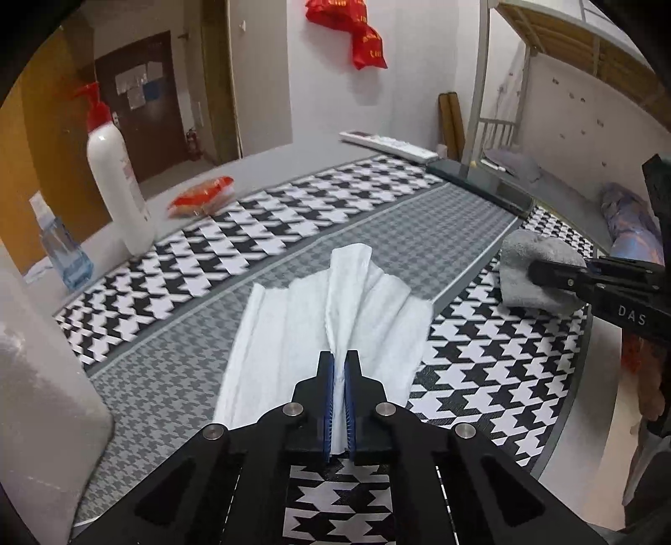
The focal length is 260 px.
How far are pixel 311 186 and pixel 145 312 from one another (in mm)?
230

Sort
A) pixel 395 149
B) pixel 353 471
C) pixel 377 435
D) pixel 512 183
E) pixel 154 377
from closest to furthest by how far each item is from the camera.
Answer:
pixel 377 435 → pixel 353 471 → pixel 154 377 → pixel 395 149 → pixel 512 183

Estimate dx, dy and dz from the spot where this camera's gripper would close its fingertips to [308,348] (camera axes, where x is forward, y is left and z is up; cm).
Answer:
(1.1, 1.6, 0.3)

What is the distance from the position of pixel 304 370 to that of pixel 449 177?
323mm

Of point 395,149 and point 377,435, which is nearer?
point 377,435

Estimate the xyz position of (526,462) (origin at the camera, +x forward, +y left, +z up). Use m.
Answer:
(0.093, -0.109, -0.098)

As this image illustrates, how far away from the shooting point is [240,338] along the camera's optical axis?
15.2cm

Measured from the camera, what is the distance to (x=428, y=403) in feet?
0.42

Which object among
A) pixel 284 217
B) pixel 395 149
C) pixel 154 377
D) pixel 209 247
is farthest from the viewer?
pixel 395 149

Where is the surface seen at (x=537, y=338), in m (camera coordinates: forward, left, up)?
(0.150, -0.152, -0.035)

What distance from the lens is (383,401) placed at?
86 millimetres

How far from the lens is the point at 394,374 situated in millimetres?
137

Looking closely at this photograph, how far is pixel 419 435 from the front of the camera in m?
0.07

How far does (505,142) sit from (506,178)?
0.59m

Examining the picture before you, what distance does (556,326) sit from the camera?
15.5cm

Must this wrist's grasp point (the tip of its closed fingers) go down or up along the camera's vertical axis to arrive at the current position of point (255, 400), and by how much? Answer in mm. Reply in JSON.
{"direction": "down", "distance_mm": 25}

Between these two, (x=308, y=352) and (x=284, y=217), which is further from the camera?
(x=284, y=217)

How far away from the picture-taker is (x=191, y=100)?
2188 millimetres

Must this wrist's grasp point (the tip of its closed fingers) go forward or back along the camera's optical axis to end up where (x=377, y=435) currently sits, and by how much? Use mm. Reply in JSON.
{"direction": "back", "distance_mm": 60}

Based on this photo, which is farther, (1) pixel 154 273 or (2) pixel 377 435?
(1) pixel 154 273

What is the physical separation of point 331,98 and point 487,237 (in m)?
1.32

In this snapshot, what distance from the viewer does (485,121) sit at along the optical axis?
3.263ft

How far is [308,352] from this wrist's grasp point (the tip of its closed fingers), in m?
0.02

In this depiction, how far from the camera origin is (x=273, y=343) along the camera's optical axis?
150 mm

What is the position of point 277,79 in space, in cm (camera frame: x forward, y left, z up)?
(95.9, 30.6, 108.5)

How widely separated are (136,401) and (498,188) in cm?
45.6

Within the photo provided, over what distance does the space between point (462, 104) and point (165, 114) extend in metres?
3.42
